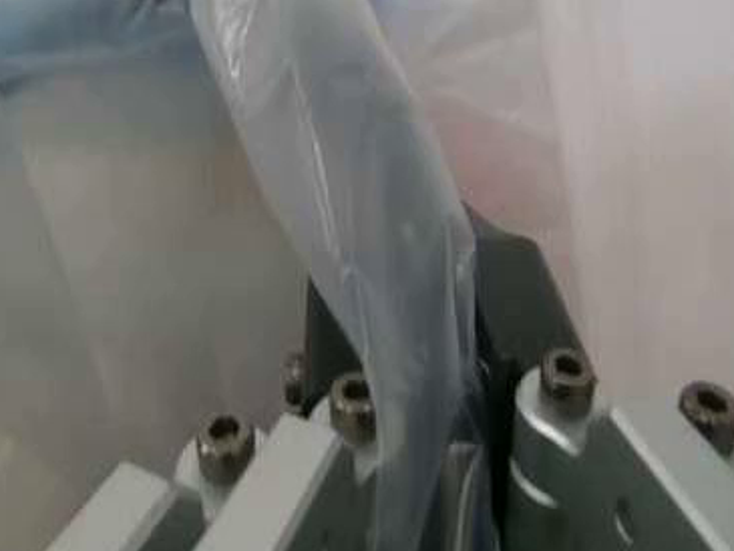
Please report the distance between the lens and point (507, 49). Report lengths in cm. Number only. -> 35
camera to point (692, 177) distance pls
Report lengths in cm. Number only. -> 36
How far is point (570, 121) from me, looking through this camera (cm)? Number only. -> 37
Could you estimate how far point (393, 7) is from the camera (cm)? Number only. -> 35
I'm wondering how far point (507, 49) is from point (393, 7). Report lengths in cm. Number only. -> 6
